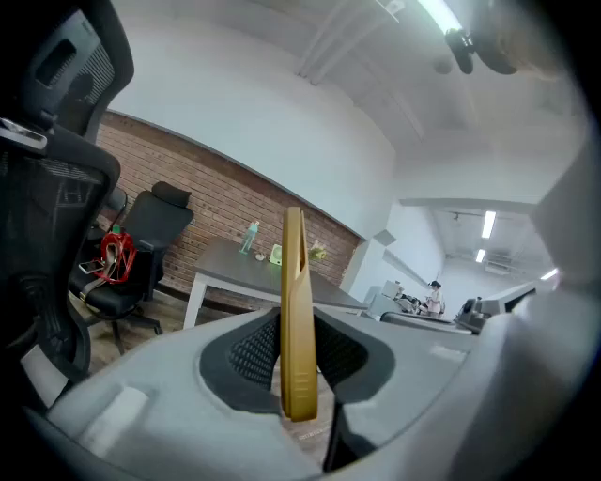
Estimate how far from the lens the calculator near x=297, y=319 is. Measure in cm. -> approx. 8.9cm
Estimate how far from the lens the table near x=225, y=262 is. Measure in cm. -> approx. 69.8cm
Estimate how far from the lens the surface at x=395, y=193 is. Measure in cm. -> approx. 180.4cm
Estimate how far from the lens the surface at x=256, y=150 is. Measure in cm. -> approx. 111.0cm
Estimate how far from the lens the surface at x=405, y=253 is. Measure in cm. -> approx. 252.3cm
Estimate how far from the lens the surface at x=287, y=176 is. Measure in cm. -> approx. 127.5cm
